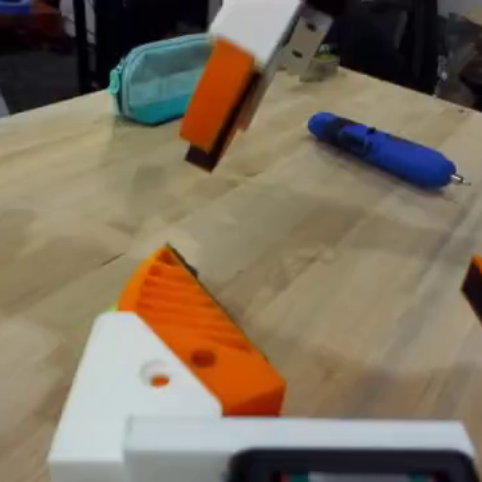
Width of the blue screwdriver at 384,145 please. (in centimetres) 4.5 centimetres
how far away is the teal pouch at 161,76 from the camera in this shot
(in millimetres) 659 millimetres
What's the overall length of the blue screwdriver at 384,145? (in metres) 0.211 metres
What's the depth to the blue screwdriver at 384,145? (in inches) 24.3 inches
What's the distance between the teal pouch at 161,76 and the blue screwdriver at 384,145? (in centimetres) 31.0 centimetres
